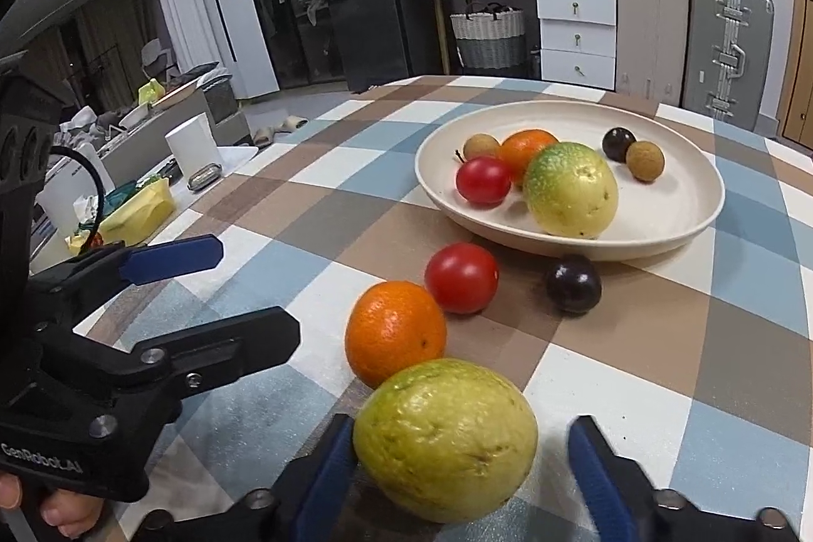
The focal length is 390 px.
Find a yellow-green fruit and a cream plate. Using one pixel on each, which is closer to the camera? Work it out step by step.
Yellow-green fruit: at (446, 436), depth ≈ 9.0 cm
Cream plate: at (662, 215), depth ≈ 20.4 cm
Depths: 9.0 < 20.4
Closer to the camera: yellow-green fruit
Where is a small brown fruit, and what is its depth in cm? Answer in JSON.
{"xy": [645, 159], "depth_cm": 21.3}
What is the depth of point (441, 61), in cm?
178.3
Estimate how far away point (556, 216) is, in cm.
17.3
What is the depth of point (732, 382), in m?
0.135
